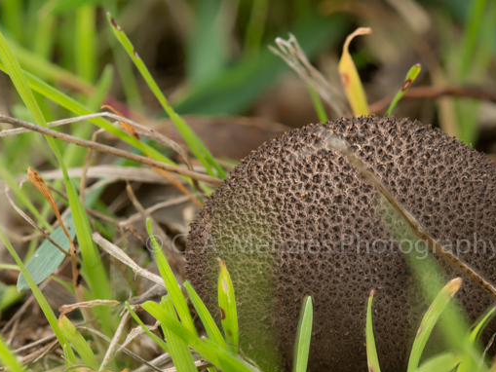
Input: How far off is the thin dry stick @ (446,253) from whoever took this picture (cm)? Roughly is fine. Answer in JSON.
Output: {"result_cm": 13}
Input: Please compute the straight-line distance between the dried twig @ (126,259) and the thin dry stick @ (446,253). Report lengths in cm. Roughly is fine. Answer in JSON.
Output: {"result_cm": 5}
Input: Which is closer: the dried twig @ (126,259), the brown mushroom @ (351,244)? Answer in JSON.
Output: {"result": "brown mushroom"}
